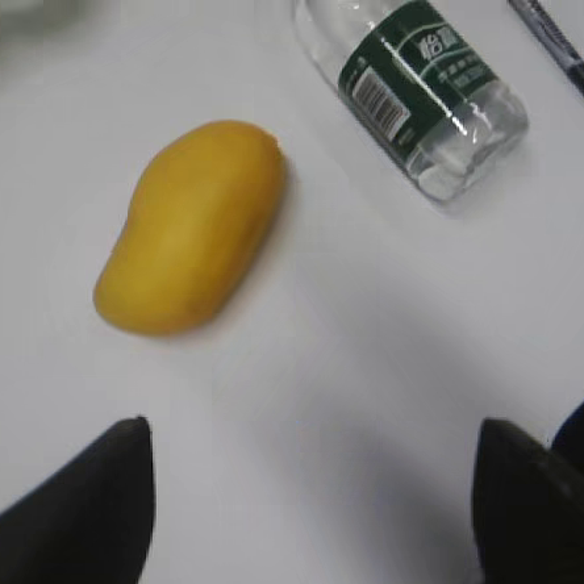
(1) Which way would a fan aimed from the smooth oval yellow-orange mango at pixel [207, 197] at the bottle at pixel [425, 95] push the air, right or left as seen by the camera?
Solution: right
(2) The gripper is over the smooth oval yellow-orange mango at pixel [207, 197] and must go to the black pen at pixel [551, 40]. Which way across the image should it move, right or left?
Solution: right
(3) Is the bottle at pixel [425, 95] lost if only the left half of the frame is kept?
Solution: yes
